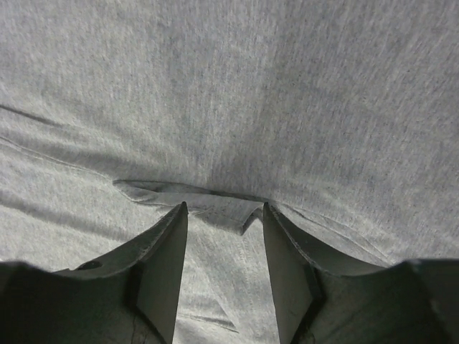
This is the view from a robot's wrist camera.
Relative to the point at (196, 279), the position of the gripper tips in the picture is higher.
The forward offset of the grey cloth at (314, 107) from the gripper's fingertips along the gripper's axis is 36 millimetres.
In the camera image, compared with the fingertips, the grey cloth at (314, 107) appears higher.
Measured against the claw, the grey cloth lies right.
